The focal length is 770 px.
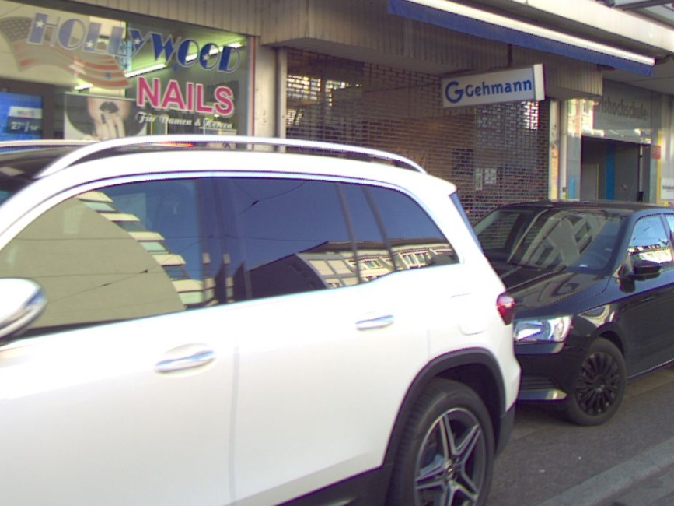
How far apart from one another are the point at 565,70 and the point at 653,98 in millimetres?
4745

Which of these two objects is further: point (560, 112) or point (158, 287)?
point (560, 112)

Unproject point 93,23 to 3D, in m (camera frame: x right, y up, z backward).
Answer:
(-2.15, 1.95, -6.50)

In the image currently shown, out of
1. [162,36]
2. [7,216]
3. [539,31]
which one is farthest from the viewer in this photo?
[539,31]

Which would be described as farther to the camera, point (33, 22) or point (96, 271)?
point (33, 22)

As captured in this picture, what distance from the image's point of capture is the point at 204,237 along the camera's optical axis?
260 cm

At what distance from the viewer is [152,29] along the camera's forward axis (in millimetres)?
7703

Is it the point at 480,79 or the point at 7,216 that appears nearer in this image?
the point at 7,216

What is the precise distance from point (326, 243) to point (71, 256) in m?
1.25

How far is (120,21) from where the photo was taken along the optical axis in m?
7.28

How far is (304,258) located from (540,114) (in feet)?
33.1

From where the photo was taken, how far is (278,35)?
25.5ft

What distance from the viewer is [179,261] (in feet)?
13.4

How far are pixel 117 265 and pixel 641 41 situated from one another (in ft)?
31.6

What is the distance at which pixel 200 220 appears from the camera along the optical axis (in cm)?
263

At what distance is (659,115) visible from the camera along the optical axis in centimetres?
1564

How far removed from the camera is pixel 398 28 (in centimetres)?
852

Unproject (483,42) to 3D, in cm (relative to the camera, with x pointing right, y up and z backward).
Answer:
(179, 252, -977)

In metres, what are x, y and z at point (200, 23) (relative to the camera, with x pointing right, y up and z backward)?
(-1.36, 2.20, -7.51)

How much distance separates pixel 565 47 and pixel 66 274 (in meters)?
7.43

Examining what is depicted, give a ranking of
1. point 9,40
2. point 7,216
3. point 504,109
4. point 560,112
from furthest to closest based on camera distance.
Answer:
point 560,112 > point 504,109 > point 9,40 > point 7,216

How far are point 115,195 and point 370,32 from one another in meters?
6.19

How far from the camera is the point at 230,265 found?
3722 millimetres
